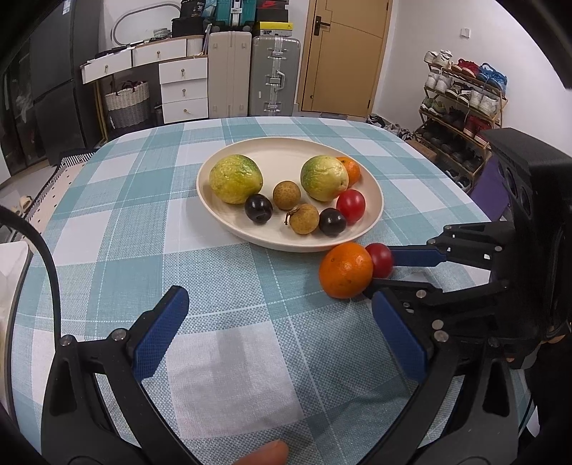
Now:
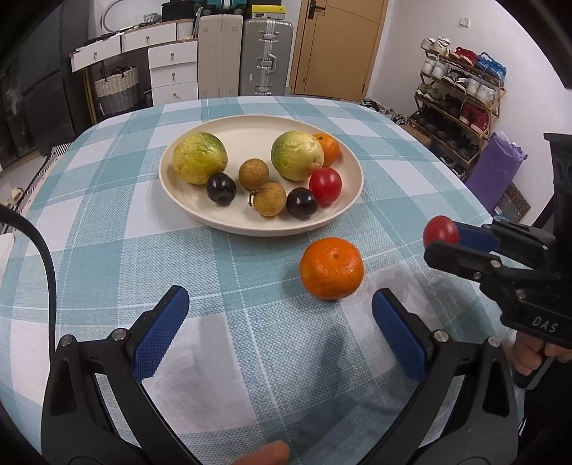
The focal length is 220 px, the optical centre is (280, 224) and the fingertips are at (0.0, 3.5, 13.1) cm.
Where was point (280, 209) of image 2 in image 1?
[314, 228]
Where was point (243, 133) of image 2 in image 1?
[271, 155]
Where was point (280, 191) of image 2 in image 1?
[315, 211]
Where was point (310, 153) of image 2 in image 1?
[338, 177]
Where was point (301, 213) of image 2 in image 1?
[331, 231]
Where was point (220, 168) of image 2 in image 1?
[257, 189]
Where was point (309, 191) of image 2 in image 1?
[338, 211]
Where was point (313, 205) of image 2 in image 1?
[342, 224]
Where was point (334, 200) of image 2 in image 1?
[359, 219]
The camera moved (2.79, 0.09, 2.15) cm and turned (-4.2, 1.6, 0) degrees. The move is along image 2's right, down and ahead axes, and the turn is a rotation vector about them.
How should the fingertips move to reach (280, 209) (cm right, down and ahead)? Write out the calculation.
In image 1: (314, 228)
Lens distortion: small
Corrected for the turn = (314, 228) rotated by (4.2, -1.6, 0) degrees = (308, 212)
Shift in x = 308 - 280 = 28 px
Pixels from centre = 308 - 280 = 28 px
Depth = (focal length * move right - pixels from centre * move ahead) / shift = (220 * 2.79 - 28 * 2.15) / 28 = (613.8 - 60.2) / 28 = 553.6 / 28 = 19.8 cm
Right of the camera = (x - centre x) * depth / focal length = (280 - 280) * 19.8 / 220 = 0.0 cm
Down from the camera = (y - centre y) * depth / focal length = (209 - 224) * 19.8 / 220 = -1.4 cm
From the fingertips = (right, down, depth) - fingertips = (0.0, -1.4, 19.8) - (0.0, 3.5, 13.1) = (0.0, -4.9, 6.7) cm
Between the fingers? no
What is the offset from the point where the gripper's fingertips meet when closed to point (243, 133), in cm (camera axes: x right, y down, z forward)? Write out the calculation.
In image 1: (271, 155)
Lens distortion: too large to triangulate
Estimated depth: about 29.4 cm
Right of the camera: about -5.2 cm
Down from the camera: about -13.0 cm
From the fingertips = (right, down, depth) - fingertips = (-5.2, -13.0, 29.4) - (0.0, 3.5, 13.1) = (-5.2, -16.5, 16.3) cm
Between the fingers? no
